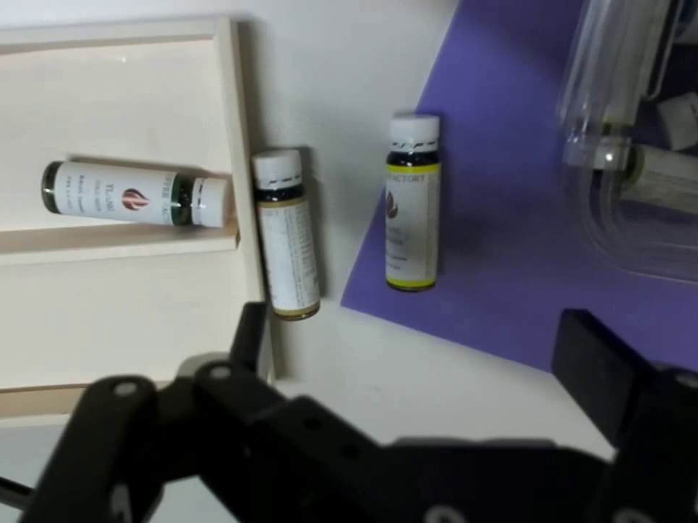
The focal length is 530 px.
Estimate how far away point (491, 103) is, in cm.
23.9
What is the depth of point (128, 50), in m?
0.23
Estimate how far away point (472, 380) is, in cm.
29.3
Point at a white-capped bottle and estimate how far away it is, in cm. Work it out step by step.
Pixel: (285, 222)
Endpoints: (275, 151), (298, 319)
Size in pixels = sqrt((298 - 275)^2 + (319 - 151)^2) = 170 px
Actual size ≈ 7.9 cm
Depth = focal length * actual size / size in pixels = 530 * 7.9 / 170 = 24.6 cm
